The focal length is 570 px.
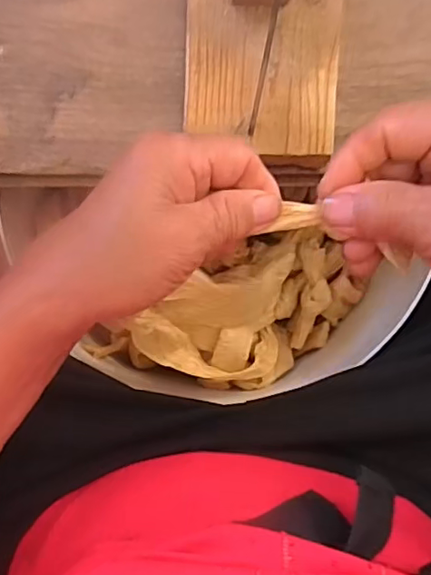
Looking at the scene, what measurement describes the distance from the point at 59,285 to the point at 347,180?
14.1 centimetres

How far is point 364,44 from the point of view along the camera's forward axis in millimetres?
392

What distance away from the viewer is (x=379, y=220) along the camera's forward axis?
270mm

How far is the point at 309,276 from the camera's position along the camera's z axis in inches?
18.19

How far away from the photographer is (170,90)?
37.3 cm

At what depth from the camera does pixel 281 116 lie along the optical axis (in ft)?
1.192

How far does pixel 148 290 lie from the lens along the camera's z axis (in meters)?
0.247

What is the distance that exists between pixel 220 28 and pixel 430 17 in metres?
0.132

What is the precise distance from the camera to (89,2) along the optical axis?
0.374 meters

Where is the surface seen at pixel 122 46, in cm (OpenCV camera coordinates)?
(-5.9, -14.3, 37.3)

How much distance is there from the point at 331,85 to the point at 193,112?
8.2 centimetres

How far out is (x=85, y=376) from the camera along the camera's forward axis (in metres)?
0.354

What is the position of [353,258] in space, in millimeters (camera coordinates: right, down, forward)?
(67, -12, 302)

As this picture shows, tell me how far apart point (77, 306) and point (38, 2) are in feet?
0.738

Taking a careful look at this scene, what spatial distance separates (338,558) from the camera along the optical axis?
253 millimetres

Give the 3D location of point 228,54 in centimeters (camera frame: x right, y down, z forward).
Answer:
(0.5, -13.0, 36.1)
